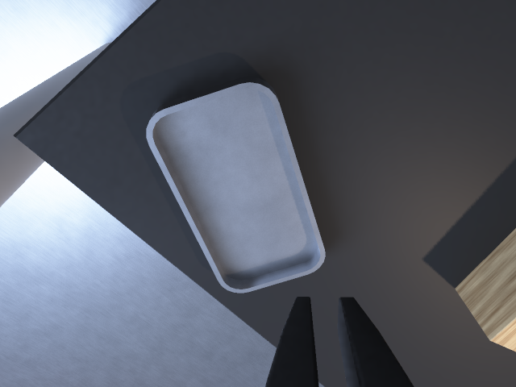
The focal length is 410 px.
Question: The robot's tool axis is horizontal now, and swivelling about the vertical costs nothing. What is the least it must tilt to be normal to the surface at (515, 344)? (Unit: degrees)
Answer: 90

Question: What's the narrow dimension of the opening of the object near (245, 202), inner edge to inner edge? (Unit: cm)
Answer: 8.5

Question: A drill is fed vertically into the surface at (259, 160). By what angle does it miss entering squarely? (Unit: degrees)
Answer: 0

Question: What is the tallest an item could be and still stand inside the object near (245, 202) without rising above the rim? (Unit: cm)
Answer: 1.2

